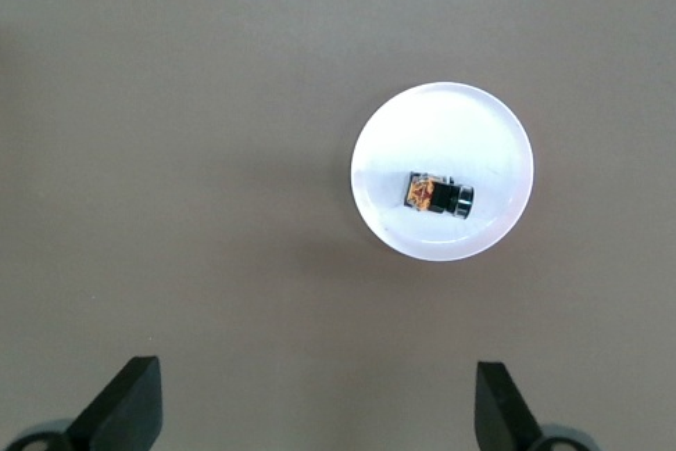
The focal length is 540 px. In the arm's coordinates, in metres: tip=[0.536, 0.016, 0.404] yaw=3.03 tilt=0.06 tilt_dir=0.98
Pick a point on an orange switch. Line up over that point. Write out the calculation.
Orange switch: pixel (437, 196)
Where the gripper would land: (354, 172)
Offset right in the picture ≈ 0.083 m
Offset up in the picture ≈ -0.023 m
Picture right, in the arm's axes = (cos(yaw), sin(yaw)) = (cos(3.03), sin(3.03)) = (-0.994, 0.111)
Picture up, in the arm's axes = (-sin(yaw), cos(yaw)) = (-0.111, -0.994)
Move = offset right × picture right + offset up × picture up = 0.083 × (-0.994, 0.111) + (-0.023) × (-0.111, -0.994) = (-0.080, 0.032) m
New position = tip + move = (0.536, 0.016) + (-0.080, 0.032) = (0.456, 0.048) m
Length of the move = √((-0.080)² + 0.032²) = 0.086 m
Lined up before the move (within 0.02 m)? 0.086 ≥ 0.02, so no
